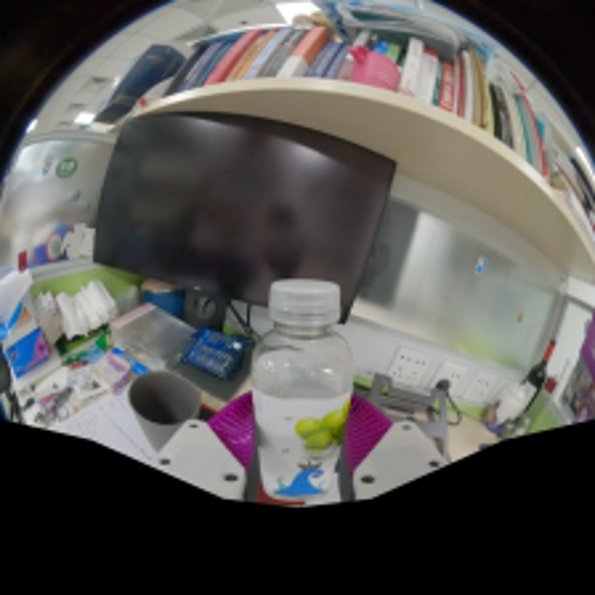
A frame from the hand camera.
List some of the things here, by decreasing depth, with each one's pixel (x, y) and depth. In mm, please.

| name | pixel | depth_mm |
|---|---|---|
| white power socket | [410, 365] | 442 |
| white power socket | [458, 375] | 415 |
| white power socket | [482, 386] | 400 |
| black computer monitor | [232, 208] | 349 |
| dark gray cup | [160, 402] | 237 |

